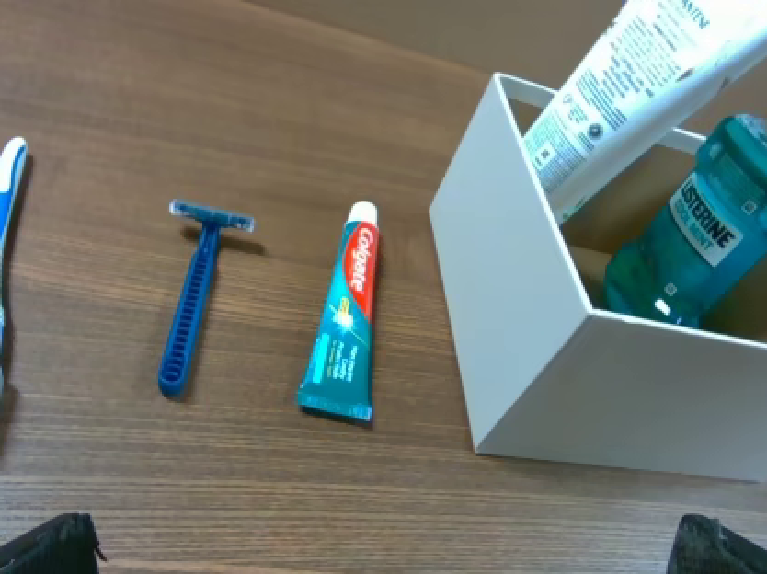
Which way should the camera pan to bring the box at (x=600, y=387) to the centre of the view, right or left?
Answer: Right
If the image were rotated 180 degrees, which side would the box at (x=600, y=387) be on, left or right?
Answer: Left
